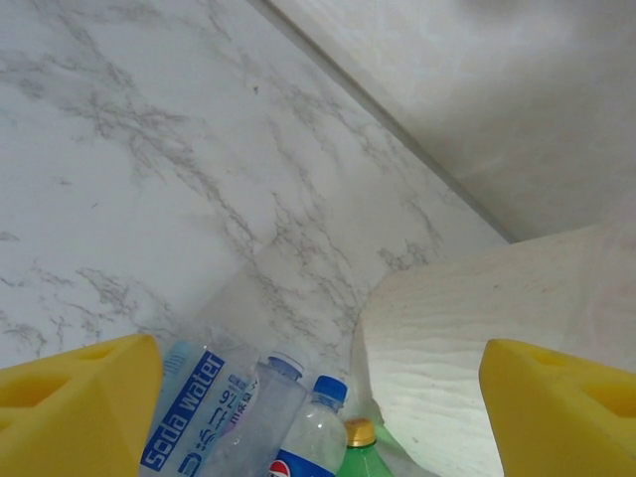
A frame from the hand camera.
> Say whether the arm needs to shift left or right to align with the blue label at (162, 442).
left
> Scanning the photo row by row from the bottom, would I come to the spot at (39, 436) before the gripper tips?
yes
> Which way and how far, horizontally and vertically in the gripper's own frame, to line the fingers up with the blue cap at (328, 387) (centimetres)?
right 0.7, down 21.7
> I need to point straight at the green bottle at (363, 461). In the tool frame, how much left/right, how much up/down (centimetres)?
right 3.9, down 28.3
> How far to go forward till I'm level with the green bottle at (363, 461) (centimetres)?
14.0
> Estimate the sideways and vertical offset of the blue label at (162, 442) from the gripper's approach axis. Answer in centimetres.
left 9.9, down 15.8
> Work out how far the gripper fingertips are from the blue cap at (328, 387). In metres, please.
0.275
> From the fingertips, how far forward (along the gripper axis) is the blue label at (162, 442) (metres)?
0.076
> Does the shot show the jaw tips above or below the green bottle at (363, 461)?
above
